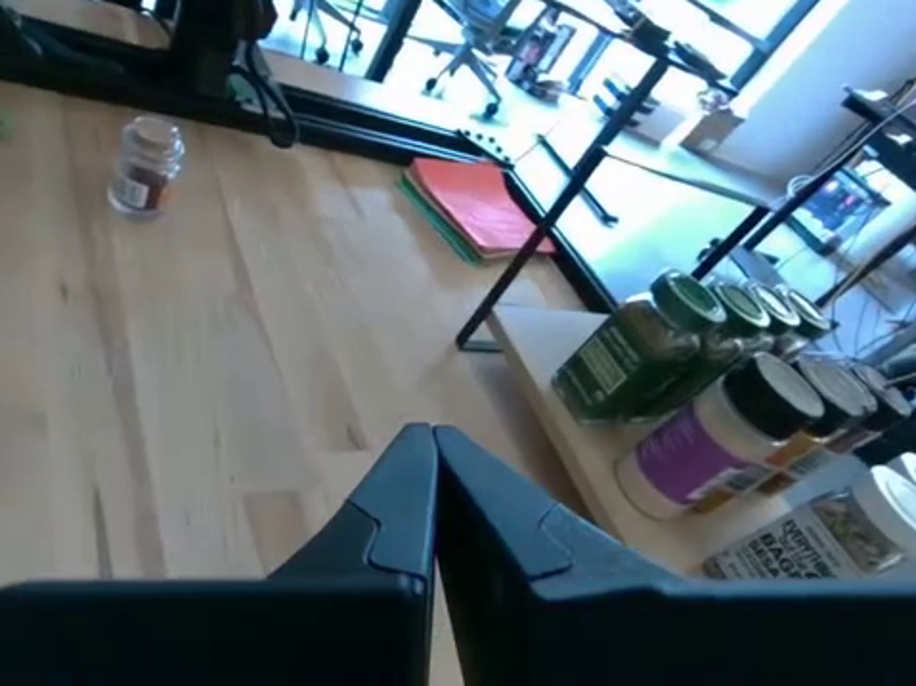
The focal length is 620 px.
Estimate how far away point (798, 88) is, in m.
3.729
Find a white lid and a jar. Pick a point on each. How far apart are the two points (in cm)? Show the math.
White lid: at (901, 511), depth ≈ 29.2 cm
Jar: at (718, 438), depth ≈ 33.7 cm
Offset in the image plane ≈ 6.9 cm
Depth offset = 33.7 - 29.2 = 4.5 cm
Straight-line distance = √(offset in the image plane² + depth offset²) = √(6.9² + 4.5²) = 8.2 cm
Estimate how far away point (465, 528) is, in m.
0.078
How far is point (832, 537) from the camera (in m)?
0.308
